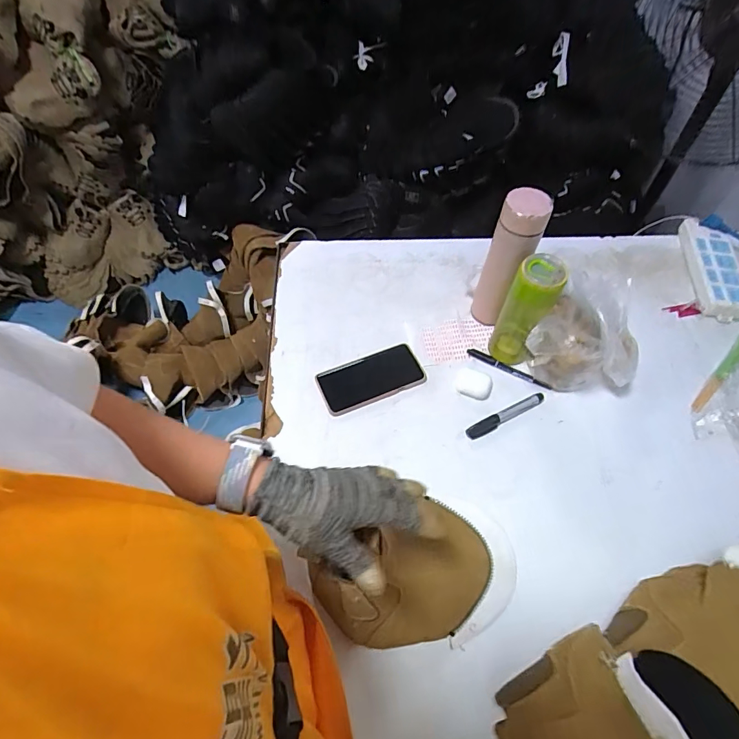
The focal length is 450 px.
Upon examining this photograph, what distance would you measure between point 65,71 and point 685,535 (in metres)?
2.106

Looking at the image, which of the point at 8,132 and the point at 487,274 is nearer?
the point at 487,274

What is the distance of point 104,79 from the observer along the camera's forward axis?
5.450ft

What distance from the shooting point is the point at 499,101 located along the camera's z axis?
5.063 feet

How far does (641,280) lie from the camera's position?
2.846ft

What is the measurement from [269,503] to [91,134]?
72.47 inches

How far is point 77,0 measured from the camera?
1.500m

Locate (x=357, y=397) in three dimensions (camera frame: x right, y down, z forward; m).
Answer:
(-0.018, 0.043, 0.698)

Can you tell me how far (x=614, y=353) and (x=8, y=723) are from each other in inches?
28.49

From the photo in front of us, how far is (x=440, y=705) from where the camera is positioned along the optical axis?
498 mm

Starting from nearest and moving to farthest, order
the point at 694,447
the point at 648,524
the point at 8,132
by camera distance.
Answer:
the point at 648,524 → the point at 694,447 → the point at 8,132

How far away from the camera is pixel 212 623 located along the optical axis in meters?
0.245

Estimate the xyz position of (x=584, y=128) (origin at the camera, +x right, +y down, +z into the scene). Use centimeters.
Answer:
(71.5, -80.3, 150.3)

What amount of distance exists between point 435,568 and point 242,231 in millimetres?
1538

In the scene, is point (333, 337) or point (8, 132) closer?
point (333, 337)

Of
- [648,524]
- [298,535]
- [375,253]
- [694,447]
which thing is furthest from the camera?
[375,253]

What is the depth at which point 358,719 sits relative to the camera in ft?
1.607

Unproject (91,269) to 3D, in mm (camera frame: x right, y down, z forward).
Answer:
(-1198, -433, 1945)

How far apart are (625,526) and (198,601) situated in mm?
574

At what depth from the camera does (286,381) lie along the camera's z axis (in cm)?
72.8

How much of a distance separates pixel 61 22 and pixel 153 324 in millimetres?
1000

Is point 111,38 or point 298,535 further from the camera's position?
point 111,38

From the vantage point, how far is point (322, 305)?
0.817 metres
